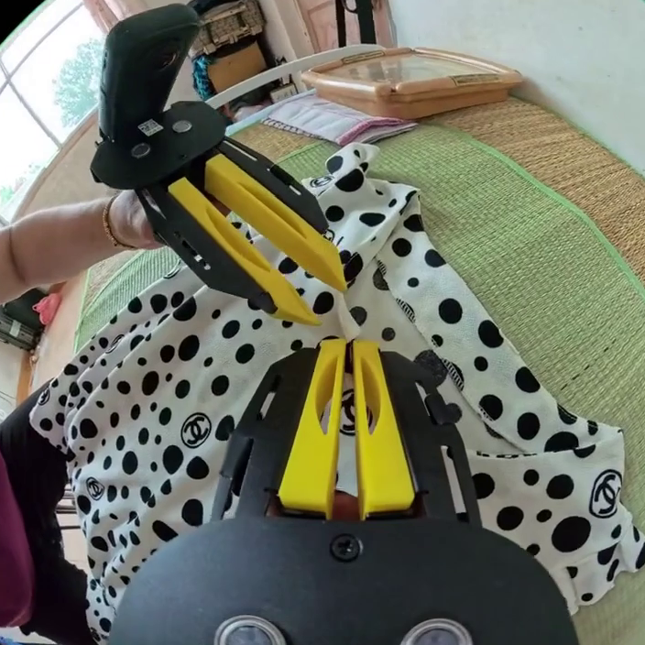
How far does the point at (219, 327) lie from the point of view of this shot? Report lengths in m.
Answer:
0.231 metres
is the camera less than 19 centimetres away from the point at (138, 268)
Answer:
Nope
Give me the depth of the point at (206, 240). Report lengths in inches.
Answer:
4.5 inches
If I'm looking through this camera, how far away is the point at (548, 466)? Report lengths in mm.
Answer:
98 millimetres
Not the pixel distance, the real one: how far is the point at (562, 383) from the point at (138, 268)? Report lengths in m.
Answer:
0.517 metres
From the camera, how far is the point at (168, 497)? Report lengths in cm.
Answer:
16.5 centimetres
